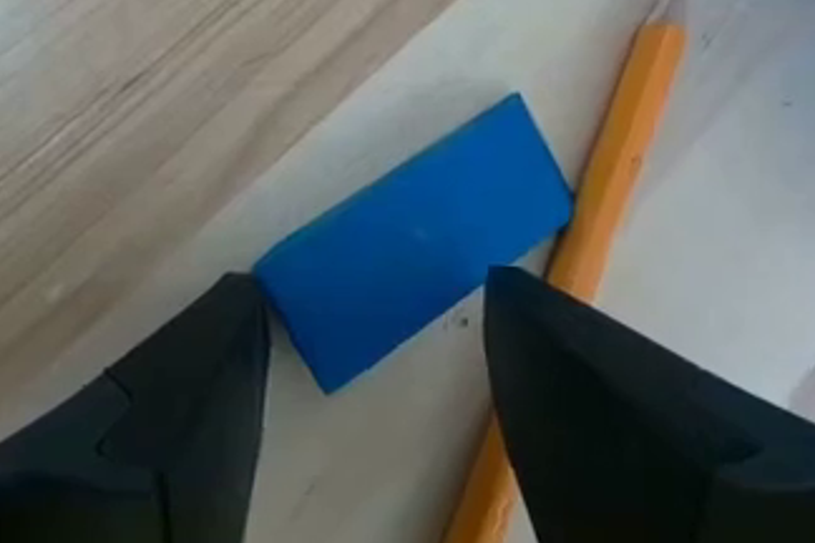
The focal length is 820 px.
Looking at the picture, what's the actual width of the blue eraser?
Best guess: 0.020 meters.
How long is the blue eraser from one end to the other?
About 0.044 meters.
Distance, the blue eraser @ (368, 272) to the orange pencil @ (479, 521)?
Looks like 0.040 meters.
